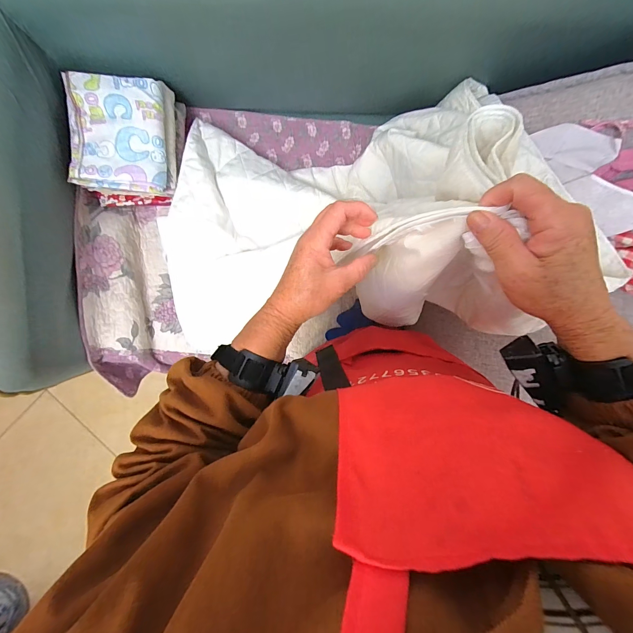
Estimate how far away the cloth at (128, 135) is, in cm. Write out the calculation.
Edges: (120, 76), (120, 195)
Real size: about 27.8 cm
Size in pixels = 195 - 76 = 119 px
Focal length: about 310 px
Depth = focal length * real size / size in pixels = 310 * 27.8 / 119 = 72.4 cm
